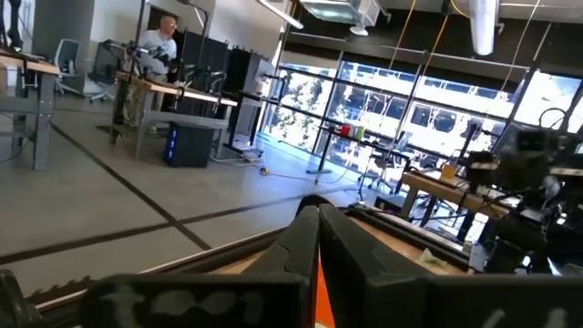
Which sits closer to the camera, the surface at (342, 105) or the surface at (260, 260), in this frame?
The surface at (260, 260).
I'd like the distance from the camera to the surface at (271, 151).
5.20 m.
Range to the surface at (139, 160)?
3.16 m.
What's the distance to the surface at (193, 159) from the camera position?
3.49 m.
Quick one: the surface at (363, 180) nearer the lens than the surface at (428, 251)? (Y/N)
N.
